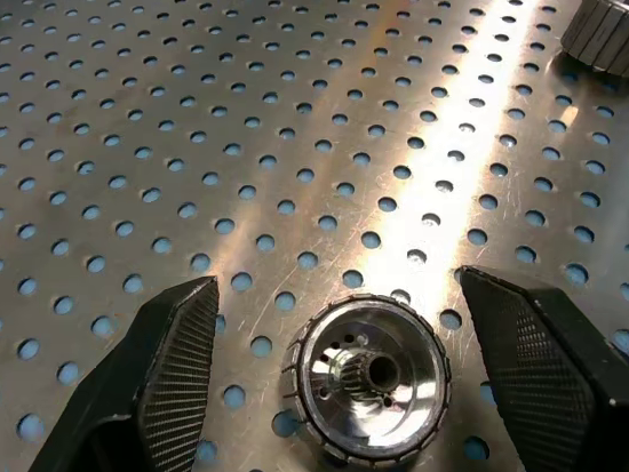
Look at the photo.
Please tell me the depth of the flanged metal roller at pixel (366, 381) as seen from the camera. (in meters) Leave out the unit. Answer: 0.100
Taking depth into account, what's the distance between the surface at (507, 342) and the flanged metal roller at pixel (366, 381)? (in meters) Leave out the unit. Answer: 0.030
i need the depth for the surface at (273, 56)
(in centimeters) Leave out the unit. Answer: 19.0
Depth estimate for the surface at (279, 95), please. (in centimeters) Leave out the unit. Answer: 17.7
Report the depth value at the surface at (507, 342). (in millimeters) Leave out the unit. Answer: 91
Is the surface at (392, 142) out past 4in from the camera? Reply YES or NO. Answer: YES
